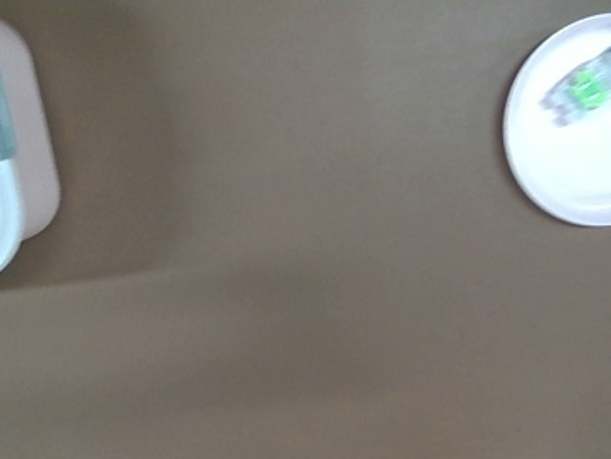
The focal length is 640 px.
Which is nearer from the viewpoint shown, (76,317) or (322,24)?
(322,24)

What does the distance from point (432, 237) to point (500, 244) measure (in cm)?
6.6

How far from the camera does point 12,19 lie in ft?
1.990

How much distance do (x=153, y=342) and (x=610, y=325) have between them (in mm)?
452

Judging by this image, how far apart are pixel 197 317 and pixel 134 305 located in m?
0.062

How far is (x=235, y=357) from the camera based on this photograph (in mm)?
633

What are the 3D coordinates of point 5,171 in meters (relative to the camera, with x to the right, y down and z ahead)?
(-0.211, -0.040, 0.472)

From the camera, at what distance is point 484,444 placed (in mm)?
629

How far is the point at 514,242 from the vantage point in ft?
1.976

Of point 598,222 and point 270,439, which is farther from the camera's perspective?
point 270,439

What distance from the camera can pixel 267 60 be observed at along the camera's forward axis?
0.597 meters

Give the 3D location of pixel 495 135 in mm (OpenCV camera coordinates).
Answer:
(176, -86, 591)

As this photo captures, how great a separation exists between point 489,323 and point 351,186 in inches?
7.47

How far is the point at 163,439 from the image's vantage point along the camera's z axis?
65.0 cm

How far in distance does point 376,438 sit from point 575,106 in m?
0.369

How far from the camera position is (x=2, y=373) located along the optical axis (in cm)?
65.1

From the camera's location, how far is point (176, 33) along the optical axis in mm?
599

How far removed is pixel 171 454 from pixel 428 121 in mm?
419

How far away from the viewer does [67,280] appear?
0.635 meters

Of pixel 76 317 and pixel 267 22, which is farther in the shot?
pixel 76 317

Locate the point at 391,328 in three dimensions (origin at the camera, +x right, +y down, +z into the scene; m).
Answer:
(0.085, 0.098, 0.620)
